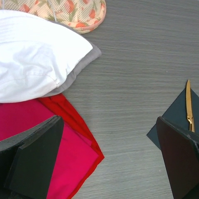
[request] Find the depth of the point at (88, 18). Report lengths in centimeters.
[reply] 40.7 centimeters.
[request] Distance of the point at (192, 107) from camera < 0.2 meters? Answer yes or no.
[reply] No.
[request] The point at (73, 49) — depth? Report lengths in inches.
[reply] 14.6 inches.
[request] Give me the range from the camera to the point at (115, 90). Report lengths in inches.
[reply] 16.0 inches.
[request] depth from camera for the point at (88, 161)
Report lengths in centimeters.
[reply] 33.6 centimeters.
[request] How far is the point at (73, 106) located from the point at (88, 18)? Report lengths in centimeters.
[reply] 22.2 centimeters.
